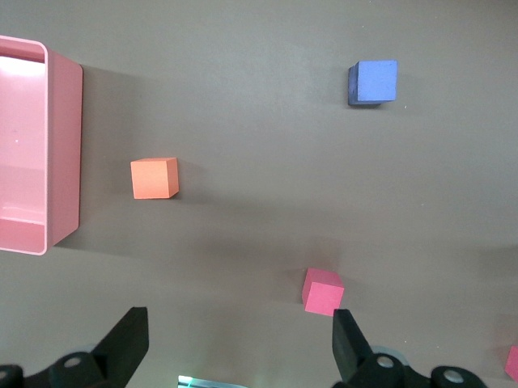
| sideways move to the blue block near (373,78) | Right: 17.9 centimeters |
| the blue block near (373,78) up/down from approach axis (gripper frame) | Up: 21.4 centimeters |
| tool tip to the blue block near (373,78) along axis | 32.8 centimeters |
